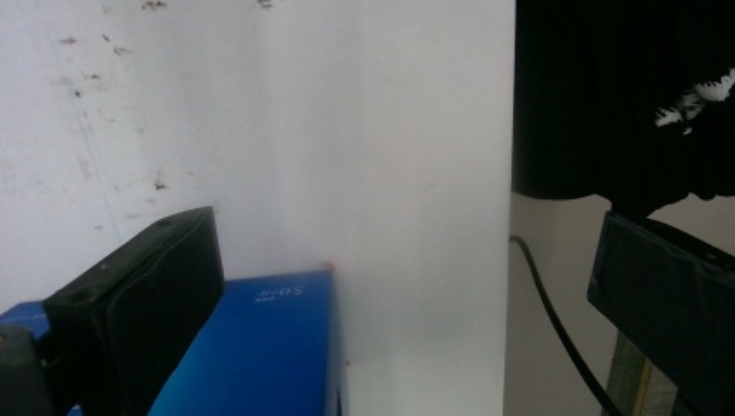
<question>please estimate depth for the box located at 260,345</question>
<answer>0.217 meters.</answer>
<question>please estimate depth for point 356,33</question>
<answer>0.246 meters.</answer>
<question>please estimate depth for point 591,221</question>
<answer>1.018 meters.</answer>
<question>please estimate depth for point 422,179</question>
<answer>0.280 meters.</answer>
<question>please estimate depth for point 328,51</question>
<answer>0.248 meters.</answer>
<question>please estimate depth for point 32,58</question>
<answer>0.237 meters.</answer>
